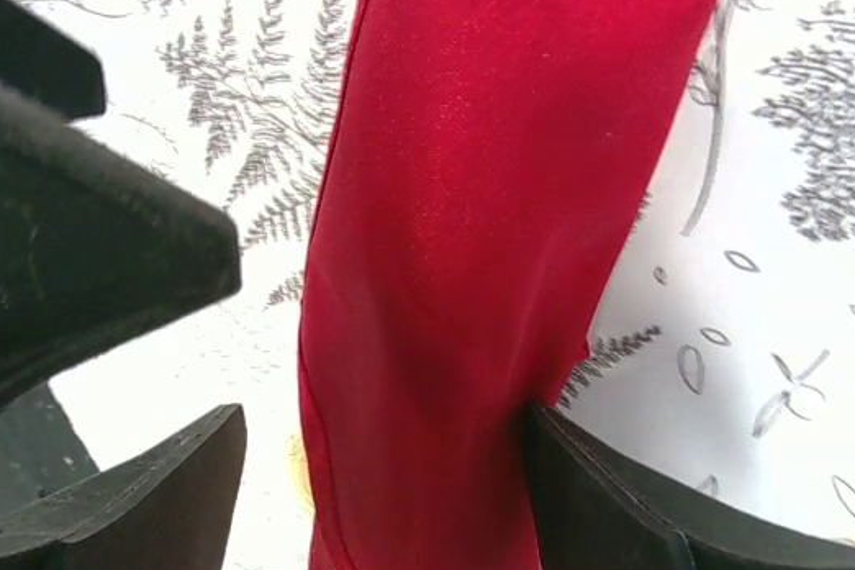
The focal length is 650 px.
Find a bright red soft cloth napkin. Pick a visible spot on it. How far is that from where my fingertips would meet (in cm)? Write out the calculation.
Where the fingertips would meet: pixel (382, 419), depth ~ 14.9 cm
Bright red soft cloth napkin: pixel (521, 63), depth ~ 10.7 cm
Forward = object depth - fingertip depth = 10.7 - 14.9 = -4.2 cm
Right of the fingertips ~ 2.4 cm
Down from the fingertips ~ -6.5 cm
Total distance = sqrt(forward**2 + right**2 + down**2) = sqrt((-4.2)**2 + 2.4**2 + (-6.5)**2) = 8.1 cm
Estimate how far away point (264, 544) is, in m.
0.221
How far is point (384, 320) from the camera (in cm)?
12.6
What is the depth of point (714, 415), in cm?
13.1
